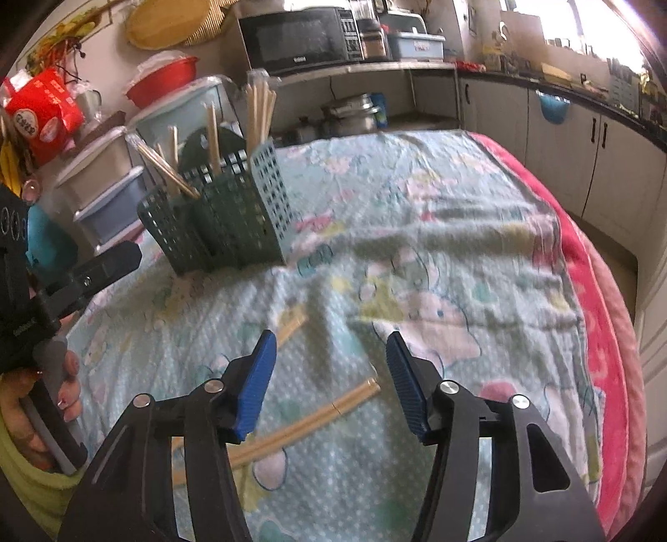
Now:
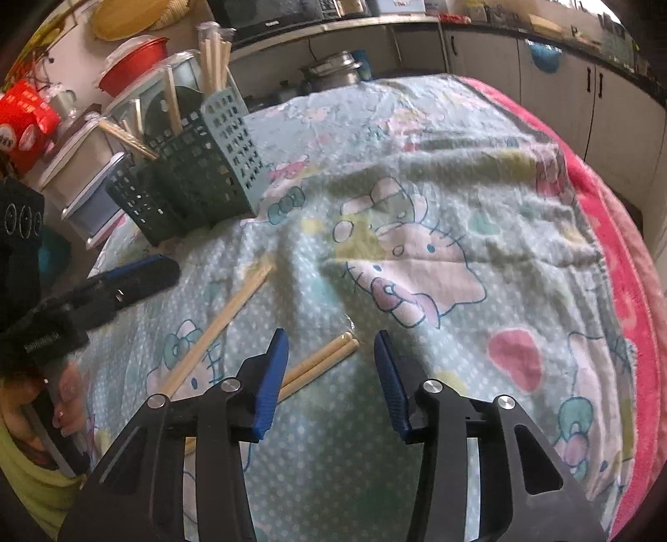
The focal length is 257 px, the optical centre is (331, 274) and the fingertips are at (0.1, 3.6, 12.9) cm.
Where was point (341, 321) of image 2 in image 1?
[366, 369]
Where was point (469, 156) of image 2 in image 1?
[477, 230]
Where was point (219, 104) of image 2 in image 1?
[263, 156]
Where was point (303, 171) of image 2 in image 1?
[330, 227]
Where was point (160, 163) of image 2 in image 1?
[200, 203]
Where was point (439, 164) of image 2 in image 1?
[452, 236]
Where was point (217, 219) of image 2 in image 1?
[246, 261]
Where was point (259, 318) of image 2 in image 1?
[294, 362]
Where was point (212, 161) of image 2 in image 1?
[252, 210]
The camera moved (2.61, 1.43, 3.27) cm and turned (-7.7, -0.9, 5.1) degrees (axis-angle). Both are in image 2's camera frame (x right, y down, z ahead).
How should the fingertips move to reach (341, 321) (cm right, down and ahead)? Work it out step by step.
In image 1: (366, 369)
Lens distortion: too large to triangulate
Depth by eye ≈ 14.1 cm
Right of the camera = (x - centre x) · depth / focal length = (341 - 331) · 14.1 / 257 = 0.5 cm
Down from the camera = (y - centre y) · depth / focal length = (321 - 274) · 14.1 / 257 = 2.6 cm
From the fingertips = (right, down, depth) - fingertips = (0.5, 2.6, 14.1) - (0.1, 3.6, 12.9) = (0.4, -1.0, 1.2) cm
Is that point where the fingertips would close? maybe
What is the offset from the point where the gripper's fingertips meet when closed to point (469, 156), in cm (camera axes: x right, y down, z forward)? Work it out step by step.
In image 1: (477, 230)
Lens distortion: too large to triangulate
Depth by eye ≈ 18.1 cm
Right of the camera ≈ 11.9 cm
Down from the camera ≈ -10.1 cm
From the fingertips = (right, down, depth) - fingertips = (11.9, -10.1, 18.1) - (0.1, 3.6, 12.9) = (11.8, -13.7, 5.2) cm
Is that point where the fingertips would close? no
